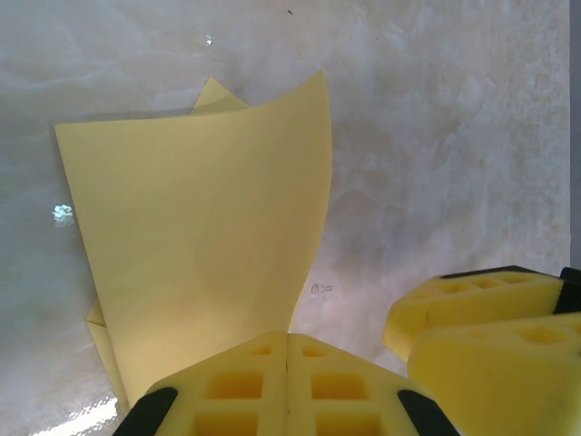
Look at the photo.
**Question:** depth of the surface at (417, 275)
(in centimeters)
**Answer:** Approx. 22.9 centimeters

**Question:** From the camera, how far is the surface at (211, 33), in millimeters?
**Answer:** Approx. 133 millimeters

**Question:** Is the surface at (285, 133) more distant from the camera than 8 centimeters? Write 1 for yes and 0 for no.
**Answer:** 1

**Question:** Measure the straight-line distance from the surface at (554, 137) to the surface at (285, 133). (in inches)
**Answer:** Approx. 15.0 inches

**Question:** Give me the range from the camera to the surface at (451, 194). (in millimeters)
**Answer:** Approx. 251 millimeters

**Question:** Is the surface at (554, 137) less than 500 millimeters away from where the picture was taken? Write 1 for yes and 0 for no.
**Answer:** 1

